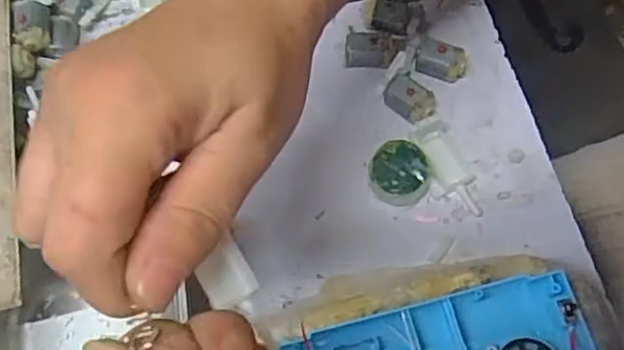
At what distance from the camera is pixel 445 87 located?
1.257ft

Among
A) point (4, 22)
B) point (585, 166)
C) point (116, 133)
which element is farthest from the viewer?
point (585, 166)

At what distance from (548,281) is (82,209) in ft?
0.700

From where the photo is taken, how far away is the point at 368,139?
377mm

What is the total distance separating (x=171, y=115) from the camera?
17.4 centimetres

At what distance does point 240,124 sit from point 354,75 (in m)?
0.217

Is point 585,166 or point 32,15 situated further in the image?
point 585,166

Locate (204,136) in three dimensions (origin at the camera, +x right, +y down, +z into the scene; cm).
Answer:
(-3.1, -1.1, 18.8)

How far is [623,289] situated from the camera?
389mm

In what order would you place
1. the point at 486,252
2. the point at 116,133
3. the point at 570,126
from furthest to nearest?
the point at 570,126 → the point at 486,252 → the point at 116,133

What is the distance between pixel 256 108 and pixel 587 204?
296mm

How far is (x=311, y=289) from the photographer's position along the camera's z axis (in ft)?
1.113

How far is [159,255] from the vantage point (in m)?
0.173

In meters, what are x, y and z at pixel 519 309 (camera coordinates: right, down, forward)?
(0.095, 0.062, 0.294)

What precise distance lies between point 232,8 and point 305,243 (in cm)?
17.2

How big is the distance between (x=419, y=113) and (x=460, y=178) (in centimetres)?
4.3

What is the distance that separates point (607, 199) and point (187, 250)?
324 millimetres

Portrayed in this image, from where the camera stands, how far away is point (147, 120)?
0.171 meters

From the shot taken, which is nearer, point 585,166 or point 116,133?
point 116,133

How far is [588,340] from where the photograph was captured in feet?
0.935

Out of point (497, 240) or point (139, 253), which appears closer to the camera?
point (139, 253)

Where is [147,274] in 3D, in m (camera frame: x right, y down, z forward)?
(-0.044, 0.027, 0.172)

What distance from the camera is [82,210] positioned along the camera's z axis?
16.4 centimetres
